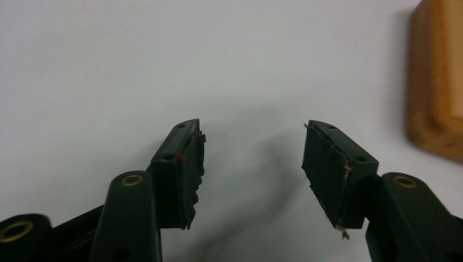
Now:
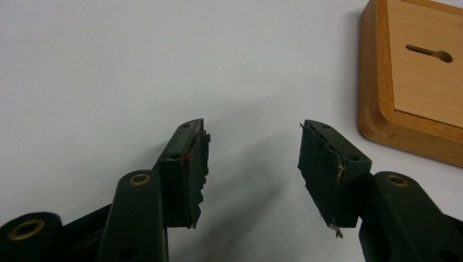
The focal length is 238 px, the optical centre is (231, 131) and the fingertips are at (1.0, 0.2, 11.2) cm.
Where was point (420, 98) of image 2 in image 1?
out of view
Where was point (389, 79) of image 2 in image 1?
[446, 83]
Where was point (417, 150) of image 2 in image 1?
out of view
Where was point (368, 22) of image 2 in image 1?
[420, 22]
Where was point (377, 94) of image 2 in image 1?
[430, 99]
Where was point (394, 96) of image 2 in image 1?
[453, 102]
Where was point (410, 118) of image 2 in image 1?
out of view
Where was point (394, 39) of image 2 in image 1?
[454, 40]
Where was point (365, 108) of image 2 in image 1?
[415, 114]
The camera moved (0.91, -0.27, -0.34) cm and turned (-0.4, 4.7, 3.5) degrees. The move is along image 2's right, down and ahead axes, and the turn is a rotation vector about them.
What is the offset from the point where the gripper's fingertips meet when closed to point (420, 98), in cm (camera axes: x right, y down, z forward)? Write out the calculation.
Match in image 1: out of view, so can't triangulate
Depth by eye ≈ 12.3 cm
Right of the camera = (x − centre x) × depth / focal length = (420 − 231) × 12.3 / 238 = 9.8 cm
Down from the camera = (y − centre y) × depth / focal length = (98 − 131) × 12.3 / 238 = -1.7 cm
From the fingertips = (right, down, depth) − fingertips = (9.8, -1.7, 12.3) − (1.0, 0.2, 11.2) = (8.8, -1.9, 1.1) cm
Is that point where the fingertips would close? no
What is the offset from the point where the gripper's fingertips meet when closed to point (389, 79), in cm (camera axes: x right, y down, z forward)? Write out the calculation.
Match in image 1: (446, 83)
Lens distortion: small
With the camera's turn undone = (446, 83) rotated by (0.4, -4.7, -3.5) degrees = (410, 73)
Disparity in x = 410 − 389 = 21 px
Pixels from centre = 410 − 231 = 179 px
Depth = (focal length × move right − pixels from centre × move ahead) / disparity = (238 × 0.91 − 179 × (-0.34)) / 21 = (216.58 − (-60.86)) / 21 = 277.44 / 21 = 13.2 cm
Right of the camera = (x − centre x) × depth / focal length = (389 − 231) × 13.2 / 238 = 8.8 cm
Down from the camera = (y − centre y) × depth / focal length = (79 − 131) × 13.2 / 238 = -2.9 cm
From the fingertips = (right, down, depth) − fingertips = (8.8, -2.9, 13.2) − (1.0, 0.2, 11.2) = (7.8, -3.1, 2.0) cm
Is that point where the fingertips would close? no
